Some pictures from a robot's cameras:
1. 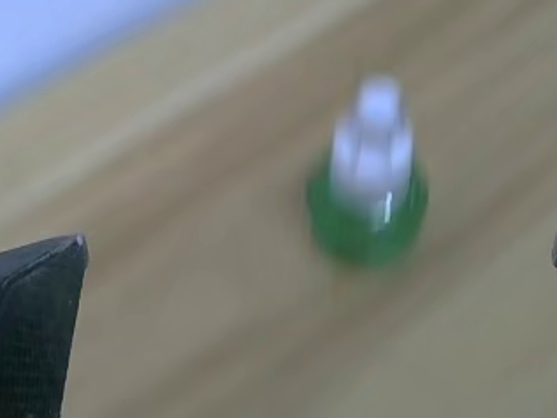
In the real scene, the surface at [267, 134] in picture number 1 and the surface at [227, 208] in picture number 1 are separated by 4.2 centimeters, point to point.
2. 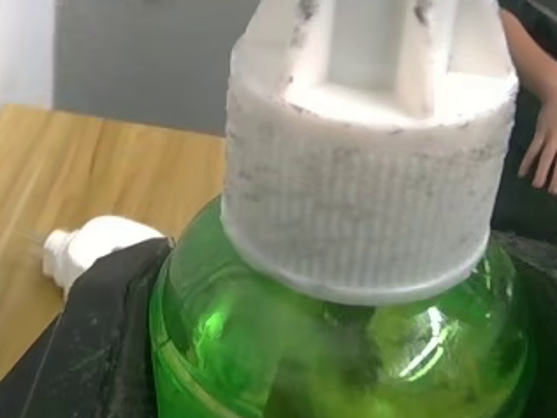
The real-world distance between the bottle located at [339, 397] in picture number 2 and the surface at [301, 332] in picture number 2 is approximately 0.7 centimeters.
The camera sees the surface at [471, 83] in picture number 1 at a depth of 31.3 centimeters.
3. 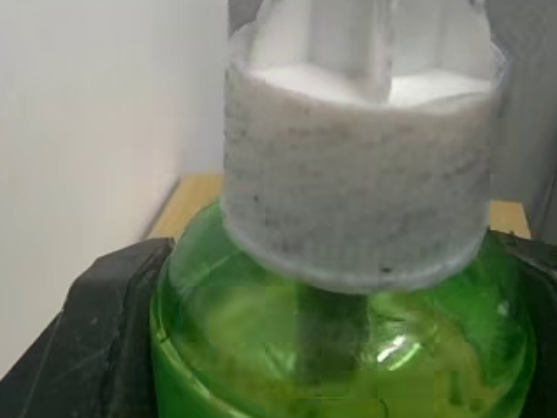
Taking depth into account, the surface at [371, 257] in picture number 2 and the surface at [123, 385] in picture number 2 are 2.6 centimeters apart.
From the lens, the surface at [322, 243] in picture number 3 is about 6.0 centimeters away.
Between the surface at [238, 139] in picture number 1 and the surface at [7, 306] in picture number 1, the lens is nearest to the surface at [7, 306] in picture number 1.
